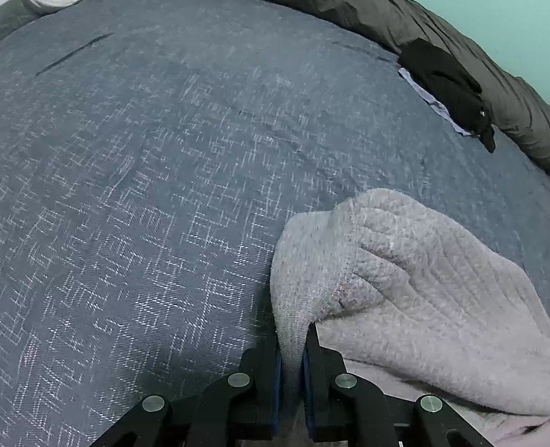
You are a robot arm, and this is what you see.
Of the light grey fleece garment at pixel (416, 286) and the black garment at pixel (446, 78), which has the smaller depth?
light grey fleece garment
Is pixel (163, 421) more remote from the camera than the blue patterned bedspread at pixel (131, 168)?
no
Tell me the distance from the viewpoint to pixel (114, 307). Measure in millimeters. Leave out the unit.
141
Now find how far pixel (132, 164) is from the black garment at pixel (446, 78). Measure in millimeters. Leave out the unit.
700
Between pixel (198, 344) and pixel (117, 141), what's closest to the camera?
pixel (198, 344)
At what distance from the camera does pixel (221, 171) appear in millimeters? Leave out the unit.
222
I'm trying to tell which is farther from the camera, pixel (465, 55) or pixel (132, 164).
pixel (465, 55)
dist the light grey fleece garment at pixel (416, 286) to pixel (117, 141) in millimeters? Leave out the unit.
254
